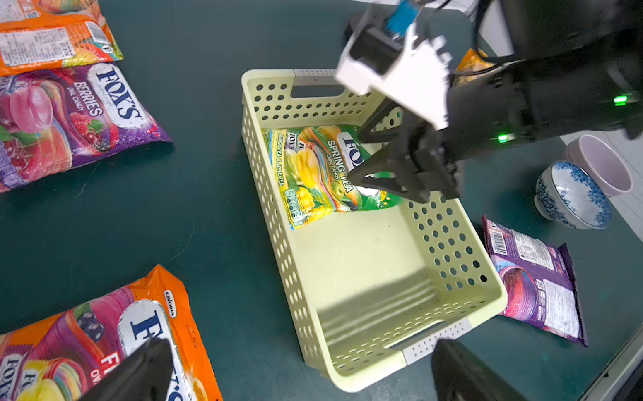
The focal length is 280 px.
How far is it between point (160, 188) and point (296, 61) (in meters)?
0.284

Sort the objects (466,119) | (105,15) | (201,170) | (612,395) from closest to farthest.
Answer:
(466,119), (201,170), (105,15), (612,395)

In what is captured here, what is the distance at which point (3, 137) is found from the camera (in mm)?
227

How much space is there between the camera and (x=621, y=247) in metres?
0.559

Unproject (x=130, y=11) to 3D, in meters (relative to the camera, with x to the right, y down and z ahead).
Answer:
(-0.266, -0.247, 0.366)

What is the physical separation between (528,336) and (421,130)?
330 mm

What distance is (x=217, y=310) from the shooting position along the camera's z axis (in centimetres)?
26.3

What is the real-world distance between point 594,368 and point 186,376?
52.4cm

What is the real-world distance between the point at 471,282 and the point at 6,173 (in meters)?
0.462

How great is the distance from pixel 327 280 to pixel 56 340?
0.234 meters

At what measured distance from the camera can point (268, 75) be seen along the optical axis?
0.301m

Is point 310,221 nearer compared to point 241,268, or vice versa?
point 241,268

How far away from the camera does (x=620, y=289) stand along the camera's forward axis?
1.651 ft

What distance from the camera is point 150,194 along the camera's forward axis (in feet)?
0.924

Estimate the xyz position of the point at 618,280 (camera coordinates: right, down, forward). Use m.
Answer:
(0.502, 0.128, 0.512)

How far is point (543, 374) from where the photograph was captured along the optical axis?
37.4cm

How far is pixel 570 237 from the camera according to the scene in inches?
20.24

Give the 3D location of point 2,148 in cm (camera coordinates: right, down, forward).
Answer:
(-28.0, -4.3, 22.4)

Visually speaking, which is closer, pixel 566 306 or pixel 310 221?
pixel 310 221

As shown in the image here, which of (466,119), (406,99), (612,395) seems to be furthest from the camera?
(612,395)

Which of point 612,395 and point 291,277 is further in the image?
point 612,395

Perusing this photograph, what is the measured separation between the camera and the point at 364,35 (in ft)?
0.561

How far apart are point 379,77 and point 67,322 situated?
0.921 feet
